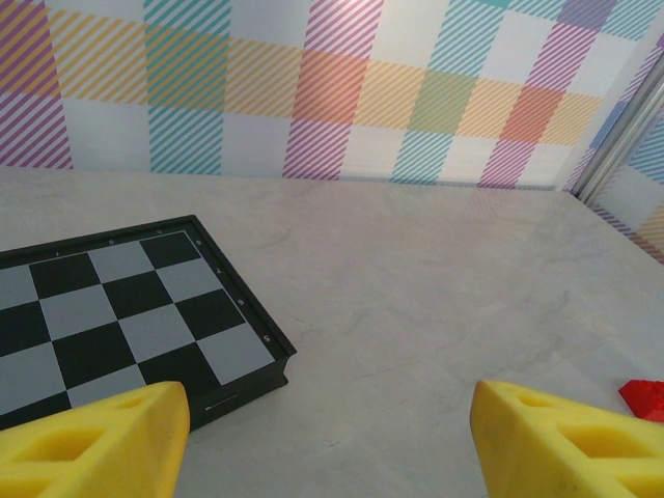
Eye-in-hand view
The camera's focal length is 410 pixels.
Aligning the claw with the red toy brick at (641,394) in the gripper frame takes 11.4 inches right and 8.2 inches down.
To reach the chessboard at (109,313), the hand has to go left.
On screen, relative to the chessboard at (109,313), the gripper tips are lower.
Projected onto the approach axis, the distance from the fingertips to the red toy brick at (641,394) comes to 8.1 inches.
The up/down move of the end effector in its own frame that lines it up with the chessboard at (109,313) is 3.6 inches down.
